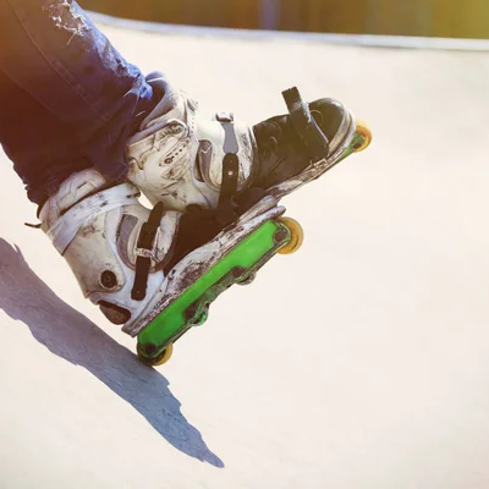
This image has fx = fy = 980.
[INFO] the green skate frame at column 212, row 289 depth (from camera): 1.36 metres.
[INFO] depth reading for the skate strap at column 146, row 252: 1.34 metres.
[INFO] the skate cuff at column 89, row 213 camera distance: 1.32 metres.
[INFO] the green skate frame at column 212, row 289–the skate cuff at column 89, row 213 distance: 0.20 metres.
